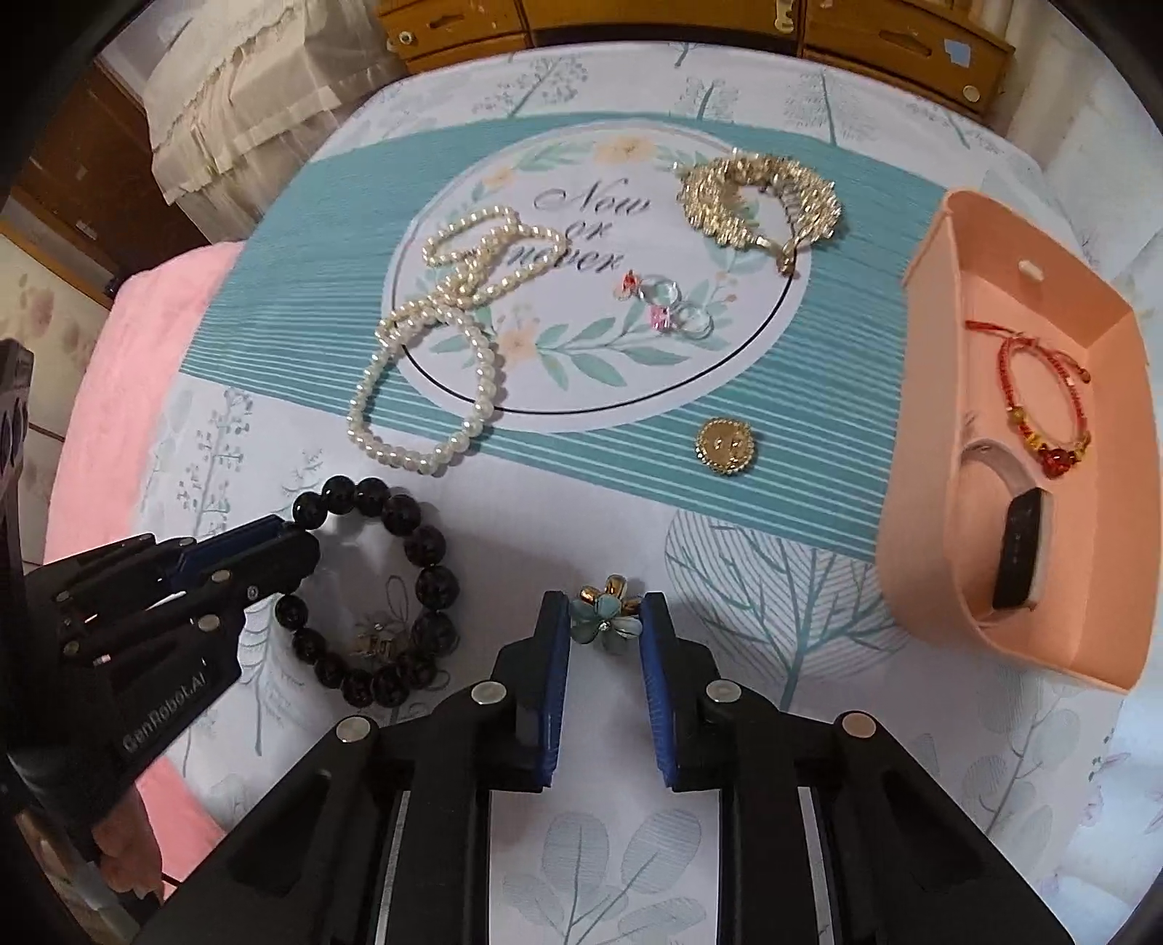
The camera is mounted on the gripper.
To fit around the round gold brooch at x=727, y=448, the fingers should spread two centimetres.
From the viewpoint of this photo, the peach tray at x=916, y=451 is eleven centimetres away.
Taking depth into account, the peach tray at x=916, y=451 and the teal flower brooch at x=605, y=618 are eleven centimetres apart.
